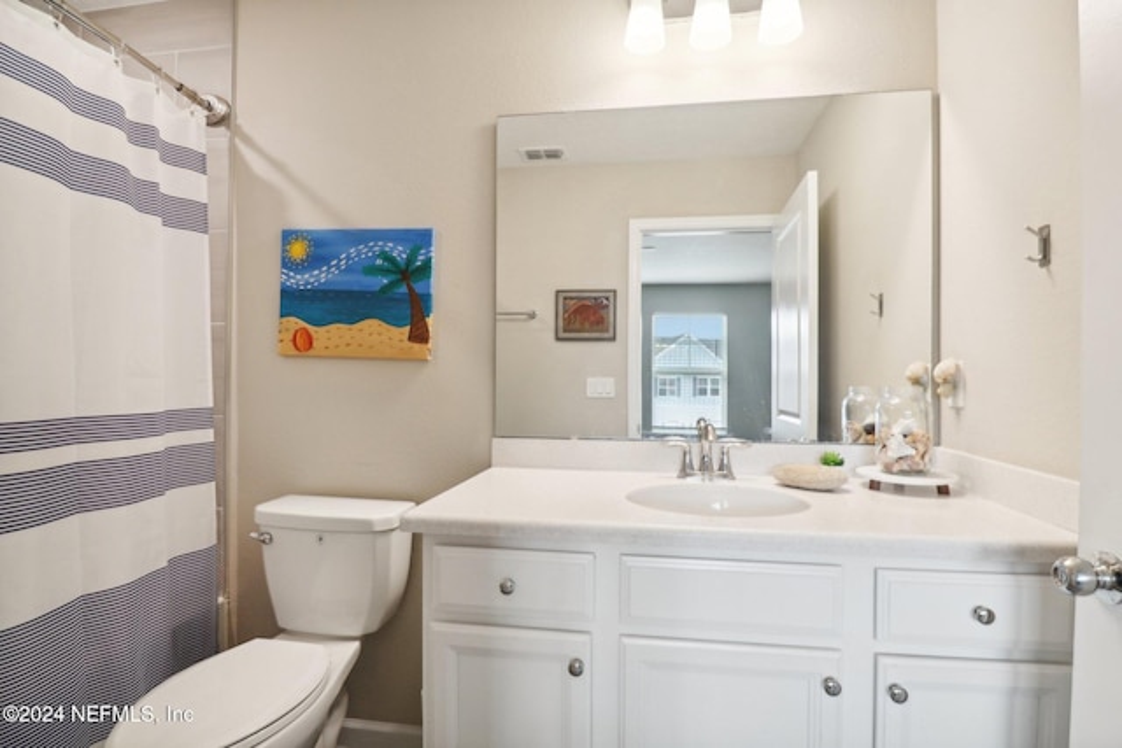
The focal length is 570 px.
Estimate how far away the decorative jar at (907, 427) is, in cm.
147.0
